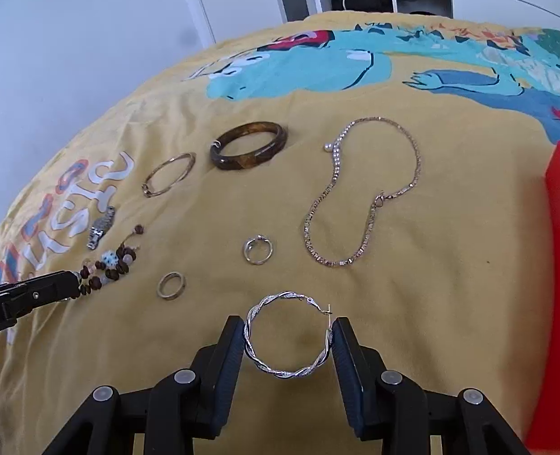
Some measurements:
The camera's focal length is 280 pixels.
> depth check: the point at column 353, row 163 vs the point at column 183, row 289, which is farther
The point at column 353, row 163
> Identify the one closer to the camera: the point at column 466, row 324 or the point at column 182, row 332.
The point at column 466, row 324
> camera distance: the point at column 178, row 26 less than the point at column 107, row 238? Yes or no?
No
> Quick one: depth of the point at column 77, row 238? (in meters)
0.239 meters
